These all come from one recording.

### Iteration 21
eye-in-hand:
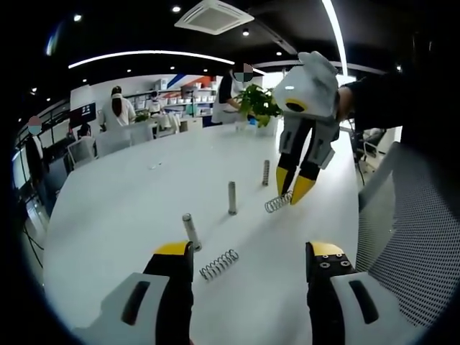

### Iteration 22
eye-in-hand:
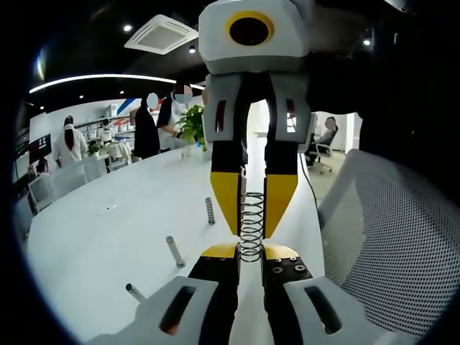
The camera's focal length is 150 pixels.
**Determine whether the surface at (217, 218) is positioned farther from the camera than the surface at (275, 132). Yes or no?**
Yes.

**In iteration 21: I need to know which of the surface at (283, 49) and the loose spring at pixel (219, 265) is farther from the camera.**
The surface at (283, 49).

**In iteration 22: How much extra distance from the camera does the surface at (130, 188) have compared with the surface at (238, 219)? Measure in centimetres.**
39.3 cm.

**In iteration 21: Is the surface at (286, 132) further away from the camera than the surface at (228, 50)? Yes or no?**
No.

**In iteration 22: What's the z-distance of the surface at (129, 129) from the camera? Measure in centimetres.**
293.2 cm.

